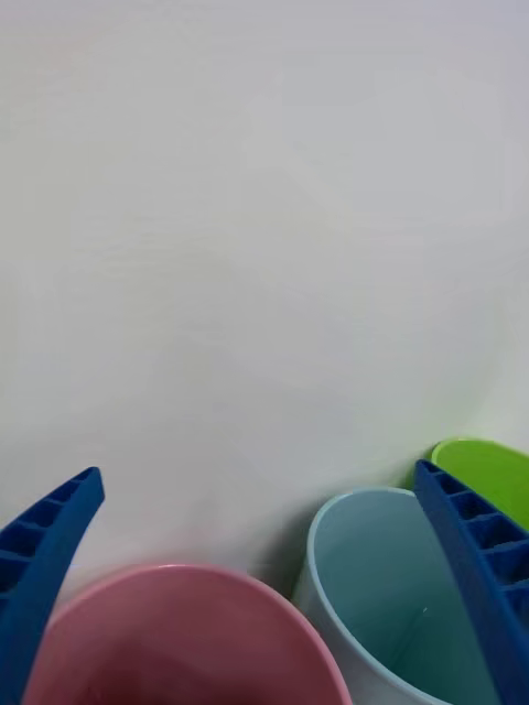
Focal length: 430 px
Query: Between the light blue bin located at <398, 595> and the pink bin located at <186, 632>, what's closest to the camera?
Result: The pink bin
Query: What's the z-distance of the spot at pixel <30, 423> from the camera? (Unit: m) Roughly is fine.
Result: 0.19 metres
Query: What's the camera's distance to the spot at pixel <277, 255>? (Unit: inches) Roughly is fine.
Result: 9 inches
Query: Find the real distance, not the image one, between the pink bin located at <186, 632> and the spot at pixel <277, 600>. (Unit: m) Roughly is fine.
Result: 0.07 metres
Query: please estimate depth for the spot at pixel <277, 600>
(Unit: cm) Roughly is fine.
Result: 25 centimetres
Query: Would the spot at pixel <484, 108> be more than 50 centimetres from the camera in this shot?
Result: No
